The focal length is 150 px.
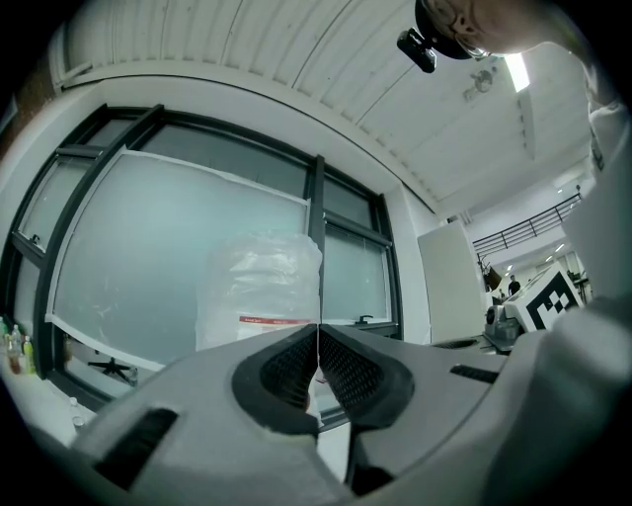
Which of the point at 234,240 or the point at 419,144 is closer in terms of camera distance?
the point at 234,240

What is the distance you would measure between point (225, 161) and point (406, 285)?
1.839m

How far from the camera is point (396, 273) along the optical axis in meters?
1.315

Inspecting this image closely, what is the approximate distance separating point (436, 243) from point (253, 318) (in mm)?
1405

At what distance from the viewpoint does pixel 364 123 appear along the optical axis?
119.3cm

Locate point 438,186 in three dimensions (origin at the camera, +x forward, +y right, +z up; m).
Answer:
(1.782, 1.848, 0.998)

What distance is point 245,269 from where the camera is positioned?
215 millimetres

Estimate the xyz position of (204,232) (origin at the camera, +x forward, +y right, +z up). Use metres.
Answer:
(0.697, -0.606, 0.105)

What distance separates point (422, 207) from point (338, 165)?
1.293m

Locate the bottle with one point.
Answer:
(29, 356)

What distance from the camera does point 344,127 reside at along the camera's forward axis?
1151 mm

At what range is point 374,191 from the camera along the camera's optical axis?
168.0 cm

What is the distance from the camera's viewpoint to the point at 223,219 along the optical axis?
2.527 ft

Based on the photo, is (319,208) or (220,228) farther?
(319,208)

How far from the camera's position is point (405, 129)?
3.856 feet

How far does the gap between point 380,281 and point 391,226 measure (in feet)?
2.043

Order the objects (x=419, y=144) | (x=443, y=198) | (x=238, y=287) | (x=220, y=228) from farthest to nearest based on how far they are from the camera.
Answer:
(x=443, y=198) > (x=419, y=144) > (x=220, y=228) > (x=238, y=287)

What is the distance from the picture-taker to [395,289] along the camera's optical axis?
49.69 inches
